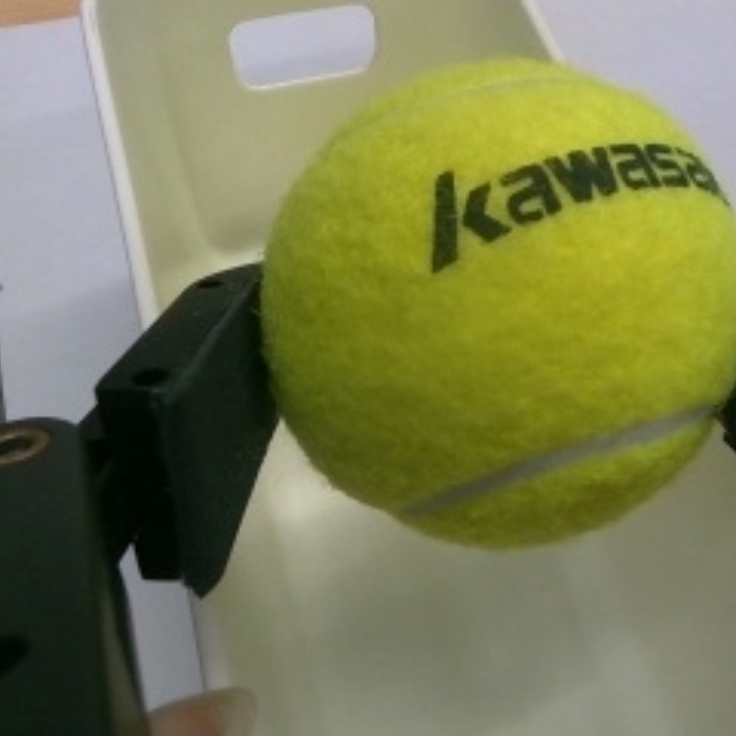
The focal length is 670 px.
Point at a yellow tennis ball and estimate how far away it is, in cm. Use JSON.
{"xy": [504, 299], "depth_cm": 7.4}
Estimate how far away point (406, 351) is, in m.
0.077
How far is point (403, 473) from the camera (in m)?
0.084
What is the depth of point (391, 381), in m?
0.079
